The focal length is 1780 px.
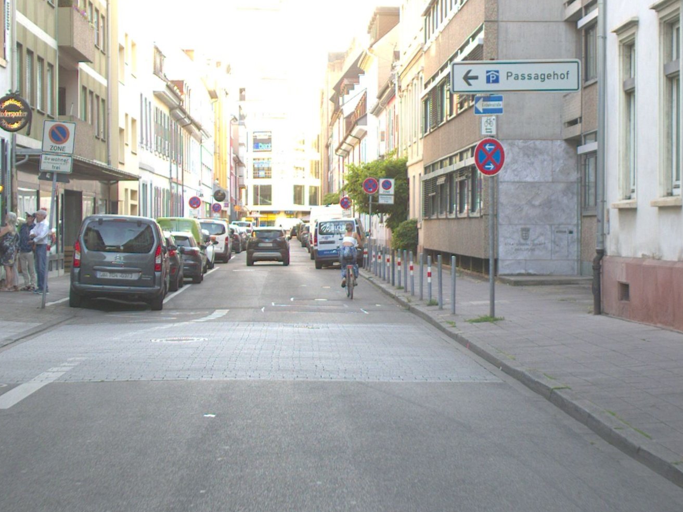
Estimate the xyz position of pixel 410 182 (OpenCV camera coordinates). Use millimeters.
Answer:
(2582, -2716, 66309)

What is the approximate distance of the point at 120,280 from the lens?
110 ft

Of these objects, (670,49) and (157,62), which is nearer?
(670,49)

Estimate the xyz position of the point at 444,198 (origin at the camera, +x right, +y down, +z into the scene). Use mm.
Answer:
(3669, -2045, 63401)

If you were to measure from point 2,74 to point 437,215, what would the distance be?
33.7 m

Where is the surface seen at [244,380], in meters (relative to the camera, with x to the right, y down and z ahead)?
(-0.97, 1.23, 17.70)

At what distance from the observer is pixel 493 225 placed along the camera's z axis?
48026mm

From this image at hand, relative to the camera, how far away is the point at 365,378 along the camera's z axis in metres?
18.4

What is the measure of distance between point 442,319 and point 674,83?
7426 millimetres

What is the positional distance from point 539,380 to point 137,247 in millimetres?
16726

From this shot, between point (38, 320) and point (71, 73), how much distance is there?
21294 millimetres

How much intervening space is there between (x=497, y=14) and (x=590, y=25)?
2.42 metres

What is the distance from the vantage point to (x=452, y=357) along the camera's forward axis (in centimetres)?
2105

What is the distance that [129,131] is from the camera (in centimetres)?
6365

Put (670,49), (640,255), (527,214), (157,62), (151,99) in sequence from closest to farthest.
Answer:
(670,49)
(640,255)
(527,214)
(151,99)
(157,62)

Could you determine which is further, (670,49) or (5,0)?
(5,0)

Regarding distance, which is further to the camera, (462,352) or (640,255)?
(640,255)

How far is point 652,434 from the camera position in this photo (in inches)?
509

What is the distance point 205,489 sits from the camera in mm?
10321

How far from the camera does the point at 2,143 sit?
37.9 m

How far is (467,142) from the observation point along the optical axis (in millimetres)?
55815

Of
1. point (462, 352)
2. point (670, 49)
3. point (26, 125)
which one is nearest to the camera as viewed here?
point (462, 352)

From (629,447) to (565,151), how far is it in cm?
3349
